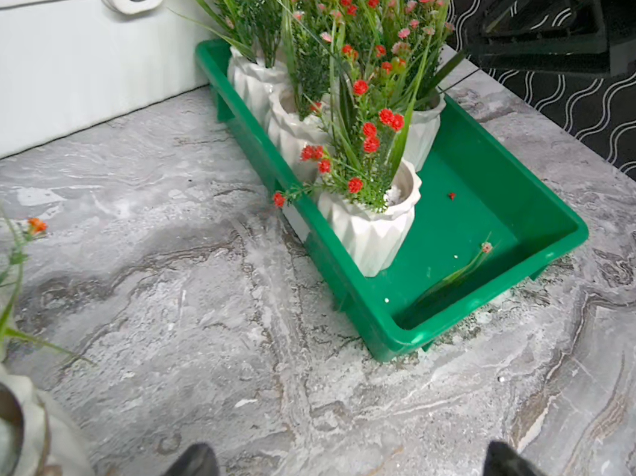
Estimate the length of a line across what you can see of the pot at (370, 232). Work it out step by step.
Physical span ≈ 7.5 cm
Edges: (339, 239), (419, 188)
Apparent span = sqrt((419 - 339)^2 + (239 - 188)^2) = 95 px
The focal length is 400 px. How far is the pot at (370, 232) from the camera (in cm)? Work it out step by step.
Distance from the camera = focal length * physical span / apparent span = 400 * 7.5 / 95 = 31.6 cm
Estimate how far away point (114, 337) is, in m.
0.288
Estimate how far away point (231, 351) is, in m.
0.300
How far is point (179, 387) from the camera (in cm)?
27.7
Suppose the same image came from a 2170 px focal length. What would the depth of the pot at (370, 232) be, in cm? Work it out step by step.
Distance from the camera = focal length * physical span / apparent span = 2170 * 7.5 / 95 = 171.3 cm
